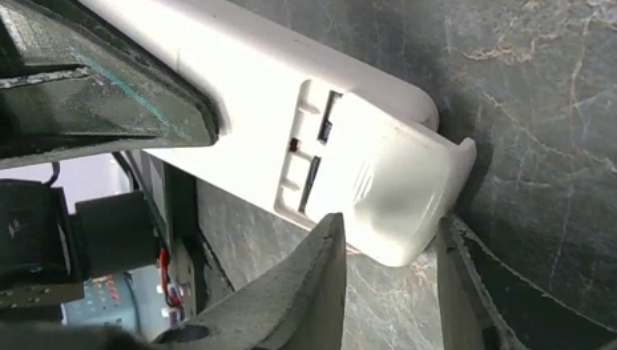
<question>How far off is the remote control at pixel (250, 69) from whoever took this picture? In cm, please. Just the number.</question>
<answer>14.6</answer>
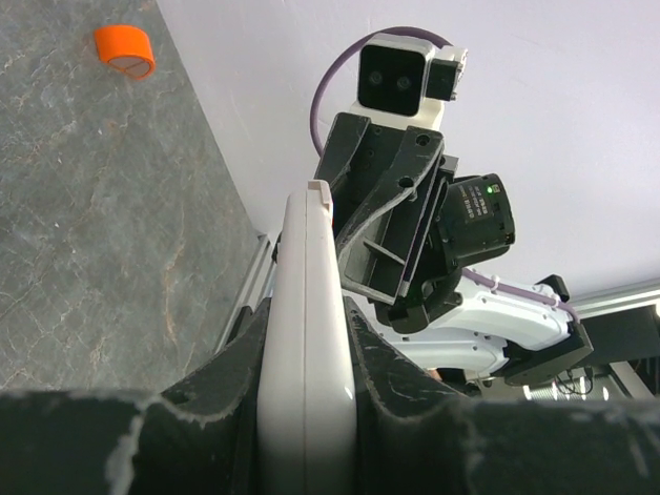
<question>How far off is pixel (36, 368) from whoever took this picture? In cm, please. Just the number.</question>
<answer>29.0</answer>
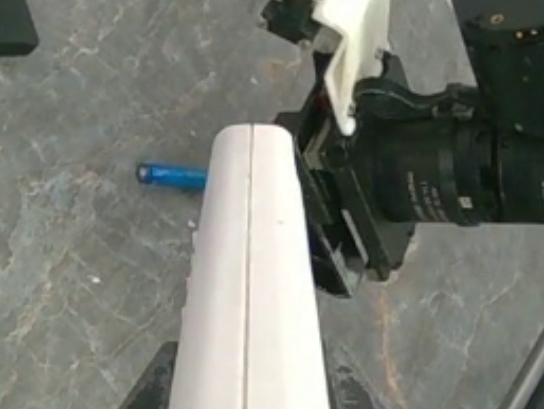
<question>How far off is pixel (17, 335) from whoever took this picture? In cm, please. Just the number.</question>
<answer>39.3</answer>
